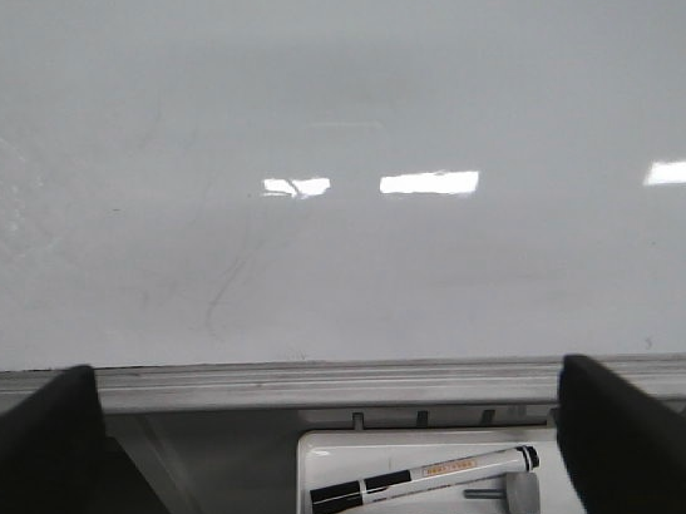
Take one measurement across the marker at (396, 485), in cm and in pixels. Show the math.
Real span ≈ 14.2 cm
Edge pixels: (312, 504), (536, 454)
Apparent span = √((536 - 312)² + (504 - 454)²) = 230 px
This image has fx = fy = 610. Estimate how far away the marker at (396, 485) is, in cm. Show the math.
Depth = focal length × real span / apparent span = 610 × 14.2 / 230 = 37.7 cm
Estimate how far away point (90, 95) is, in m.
0.248
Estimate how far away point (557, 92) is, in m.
0.240
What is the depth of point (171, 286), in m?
0.261
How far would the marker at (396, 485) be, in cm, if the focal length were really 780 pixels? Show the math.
Depth = focal length × real span / apparent span = 780 × 14.2 / 230 = 48.2 cm
